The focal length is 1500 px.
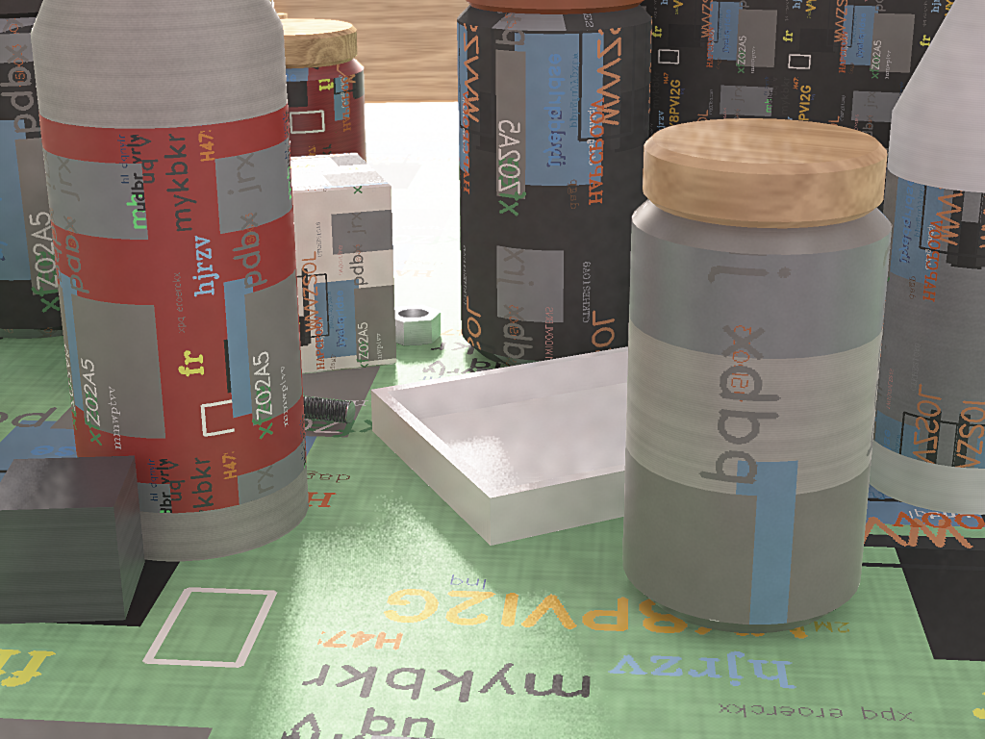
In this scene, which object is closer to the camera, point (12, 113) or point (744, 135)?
point (744, 135)

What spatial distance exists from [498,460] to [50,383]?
183 mm

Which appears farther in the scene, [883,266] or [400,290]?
[400,290]

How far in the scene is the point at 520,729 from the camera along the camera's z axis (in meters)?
0.343

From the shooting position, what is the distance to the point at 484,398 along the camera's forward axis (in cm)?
52.1

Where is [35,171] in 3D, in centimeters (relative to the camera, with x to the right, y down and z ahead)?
(-17.5, -7.6, 57.6)

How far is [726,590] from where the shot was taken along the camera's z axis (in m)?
0.373

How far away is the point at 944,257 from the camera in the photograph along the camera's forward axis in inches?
16.74

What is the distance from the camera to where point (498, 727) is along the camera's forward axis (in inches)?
13.55

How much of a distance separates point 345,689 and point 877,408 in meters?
0.193

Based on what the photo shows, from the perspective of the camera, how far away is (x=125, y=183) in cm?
38.5

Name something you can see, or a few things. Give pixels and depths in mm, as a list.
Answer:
- block (69, 539): 383 mm
- nut (416, 325): 590 mm

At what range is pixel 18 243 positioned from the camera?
0.584 m

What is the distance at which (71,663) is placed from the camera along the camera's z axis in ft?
1.219

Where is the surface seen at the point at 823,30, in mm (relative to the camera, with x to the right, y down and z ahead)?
(124, -127, 563)

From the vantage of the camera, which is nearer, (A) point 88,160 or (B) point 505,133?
(A) point 88,160

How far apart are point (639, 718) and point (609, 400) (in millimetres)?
193

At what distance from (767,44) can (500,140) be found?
116 mm
